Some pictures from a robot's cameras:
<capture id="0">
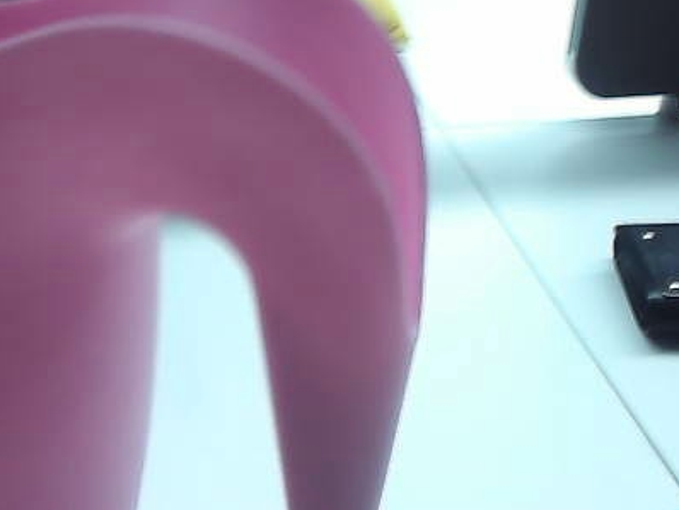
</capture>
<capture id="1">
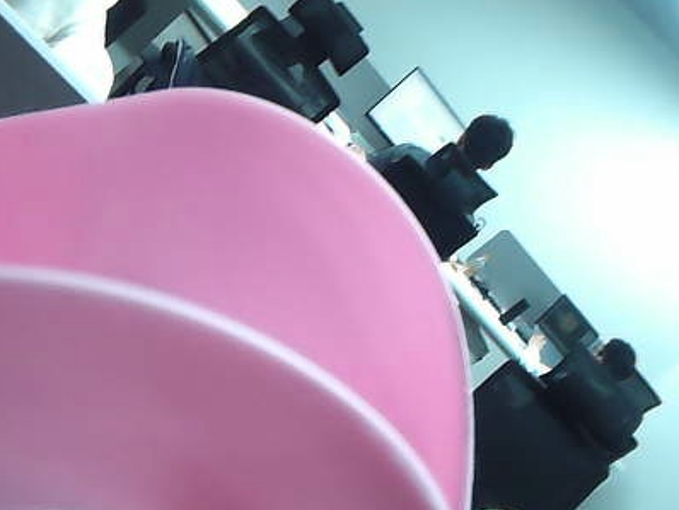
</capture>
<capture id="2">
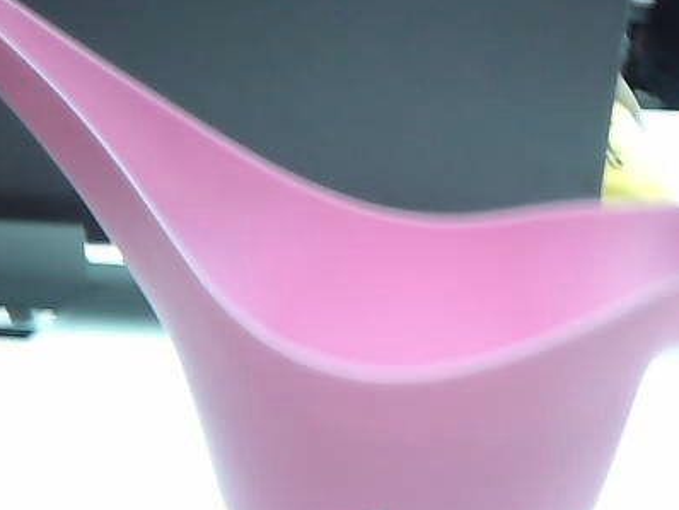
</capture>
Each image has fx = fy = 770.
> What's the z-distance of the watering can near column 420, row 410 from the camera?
20.6 cm
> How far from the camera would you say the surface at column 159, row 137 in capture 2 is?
27.2 cm
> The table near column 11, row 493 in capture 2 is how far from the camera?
43.8 cm
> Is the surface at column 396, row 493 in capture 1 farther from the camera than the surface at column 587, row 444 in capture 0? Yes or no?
no
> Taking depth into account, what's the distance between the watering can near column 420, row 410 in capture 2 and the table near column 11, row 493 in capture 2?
31.6 cm
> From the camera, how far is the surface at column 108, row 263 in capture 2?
70.3 cm
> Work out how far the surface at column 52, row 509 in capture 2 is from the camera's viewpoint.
42.5 cm
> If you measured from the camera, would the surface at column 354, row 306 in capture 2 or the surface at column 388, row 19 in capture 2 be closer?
the surface at column 354, row 306 in capture 2
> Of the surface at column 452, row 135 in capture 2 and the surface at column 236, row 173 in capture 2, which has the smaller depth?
the surface at column 236, row 173 in capture 2
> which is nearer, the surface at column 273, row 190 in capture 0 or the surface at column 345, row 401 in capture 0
the surface at column 273, row 190 in capture 0
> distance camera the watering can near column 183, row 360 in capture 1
8.2 cm
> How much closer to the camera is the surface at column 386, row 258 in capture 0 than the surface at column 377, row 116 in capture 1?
348.9 cm
